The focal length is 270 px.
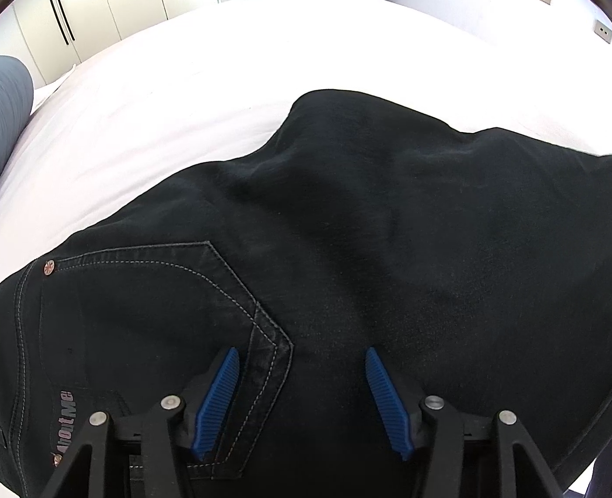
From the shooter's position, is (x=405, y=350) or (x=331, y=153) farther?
(x=331, y=153)

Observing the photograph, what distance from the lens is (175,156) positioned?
22.9cm

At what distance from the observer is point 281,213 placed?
149mm

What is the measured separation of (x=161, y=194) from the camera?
0.168 m

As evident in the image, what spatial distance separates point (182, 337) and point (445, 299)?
0.448ft

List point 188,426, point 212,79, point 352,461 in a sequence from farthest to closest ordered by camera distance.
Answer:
point 212,79 → point 352,461 → point 188,426

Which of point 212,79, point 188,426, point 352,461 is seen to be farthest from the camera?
point 212,79

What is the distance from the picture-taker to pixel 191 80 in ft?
1.047

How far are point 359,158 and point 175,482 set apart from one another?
174mm

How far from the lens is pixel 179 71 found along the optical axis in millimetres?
350

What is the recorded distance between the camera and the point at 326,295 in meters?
0.128

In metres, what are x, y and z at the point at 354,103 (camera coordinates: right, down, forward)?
(0.037, -0.111, 0.181)

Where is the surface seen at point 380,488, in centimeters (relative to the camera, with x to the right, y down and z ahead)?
(3.7, 11.0, 8.5)

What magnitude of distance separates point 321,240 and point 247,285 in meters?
0.044

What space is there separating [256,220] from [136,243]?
0.261 feet

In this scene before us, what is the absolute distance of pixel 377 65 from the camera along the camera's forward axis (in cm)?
30.7

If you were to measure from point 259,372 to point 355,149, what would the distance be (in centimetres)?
14.0

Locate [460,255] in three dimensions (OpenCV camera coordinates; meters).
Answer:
(0.084, 0.002, 0.129)

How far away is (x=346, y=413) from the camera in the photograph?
0.103 meters

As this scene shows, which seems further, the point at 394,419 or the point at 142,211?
the point at 142,211

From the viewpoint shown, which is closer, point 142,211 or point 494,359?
point 494,359

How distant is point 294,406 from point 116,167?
0.958 feet

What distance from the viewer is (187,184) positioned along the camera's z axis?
0.169 meters
